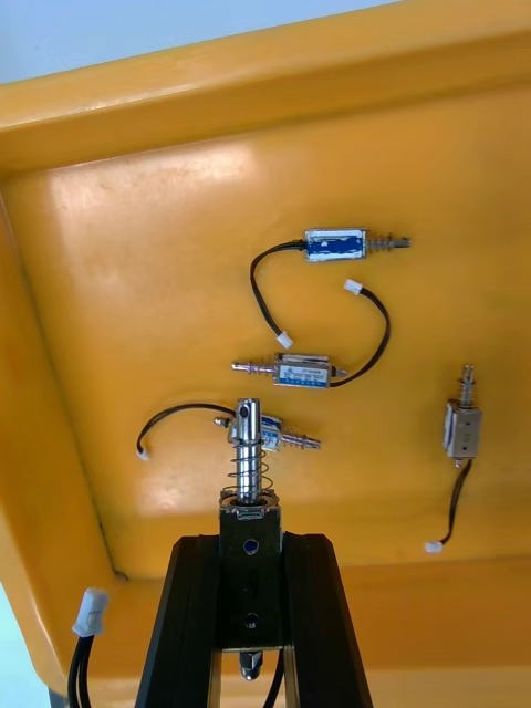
Looking at this photo, is the spot at (151, 262) farther from the camera than the spot at (100, 498)? -> No.
which one closer to camera, the spot at (106, 281) or the spot at (165, 507)? -> The spot at (106, 281).
Straight-line distance, the spot at (165, 507) to the spot at (100, 498)? -> 4.3 cm.
How much distance separates the camera from the spot at (51, 81)? -> 14.8 cm.
What depth does the camera see the spot at (45, 156) at? -> 19.8 cm.
distance from camera to the spot at (398, 230)? -> 21.9 cm.
need distance the spot at (45, 156) to the spot at (151, 262) -> 6.8 cm.
